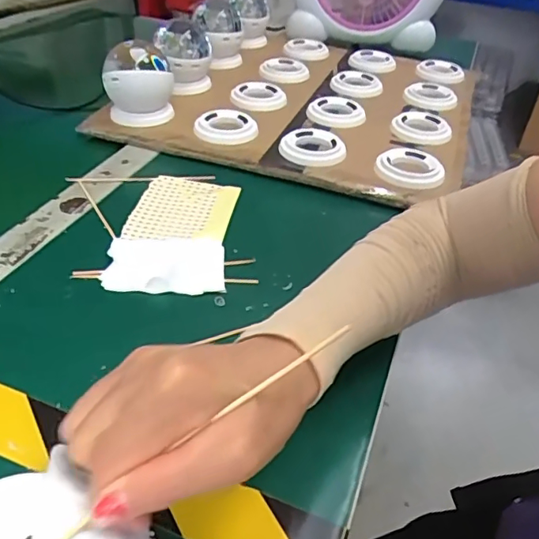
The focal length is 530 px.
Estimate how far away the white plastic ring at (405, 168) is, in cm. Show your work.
Edges: (375, 162), (445, 176)
Physical size ≈ 7.4 cm
Size in pixels = √((445 - 375)² + (176 - 162)²) = 71 px
Depth = focal length × physical size / size in pixels = 530 × 7.4 / 71 = 55.2 cm
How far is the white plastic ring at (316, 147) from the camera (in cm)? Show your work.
Edges: (278, 148), (346, 148)
Physical size ≈ 7.4 cm
Size in pixels = 346 - 278 = 68 px
Depth = focal length × physical size / size in pixels = 530 × 7.4 / 68 = 57.7 cm
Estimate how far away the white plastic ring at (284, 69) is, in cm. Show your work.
Edges: (259, 70), (309, 70)
Physical size ≈ 7.1 cm
Size in pixels = 309 - 259 = 50 px
Depth = focal length × physical size / size in pixels = 530 × 7.1 / 50 = 75.3 cm
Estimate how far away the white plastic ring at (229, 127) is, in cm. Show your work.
Edges: (193, 127), (258, 127)
Physical size ≈ 7.4 cm
Size in pixels = 258 - 193 = 65 px
Depth = focal length × physical size / size in pixels = 530 × 7.4 / 65 = 60.3 cm
